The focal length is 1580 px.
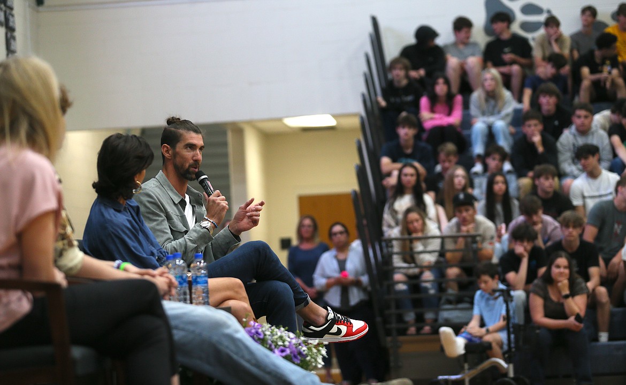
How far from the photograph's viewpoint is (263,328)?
5199mm

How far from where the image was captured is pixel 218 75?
1530cm

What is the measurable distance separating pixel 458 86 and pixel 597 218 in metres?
3.37

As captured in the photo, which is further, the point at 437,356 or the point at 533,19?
the point at 533,19

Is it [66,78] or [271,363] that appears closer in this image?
[271,363]

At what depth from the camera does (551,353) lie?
1065 cm

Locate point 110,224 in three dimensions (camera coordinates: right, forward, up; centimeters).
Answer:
(-62, 486, -10)

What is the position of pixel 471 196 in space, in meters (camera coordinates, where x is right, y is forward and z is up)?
(1.15, 11.45, -0.03)

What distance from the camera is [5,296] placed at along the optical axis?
3.39 metres

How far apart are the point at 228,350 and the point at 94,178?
12773 mm

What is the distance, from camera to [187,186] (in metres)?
6.59

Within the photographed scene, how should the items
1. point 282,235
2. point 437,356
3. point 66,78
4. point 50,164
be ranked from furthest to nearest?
point 282,235
point 66,78
point 437,356
point 50,164

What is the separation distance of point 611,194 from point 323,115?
4.37 metres

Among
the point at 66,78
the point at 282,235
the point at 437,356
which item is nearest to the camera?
the point at 437,356

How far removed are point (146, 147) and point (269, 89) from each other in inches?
409

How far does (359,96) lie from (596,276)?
15.8 feet

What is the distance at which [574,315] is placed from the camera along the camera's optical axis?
34.1 ft

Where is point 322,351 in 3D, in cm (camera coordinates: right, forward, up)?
(3, 554, -56)

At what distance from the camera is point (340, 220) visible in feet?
66.7

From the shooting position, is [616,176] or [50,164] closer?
[50,164]

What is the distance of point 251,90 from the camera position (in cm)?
1529

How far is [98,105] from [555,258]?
6189 millimetres

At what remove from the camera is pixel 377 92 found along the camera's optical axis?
15.7 m
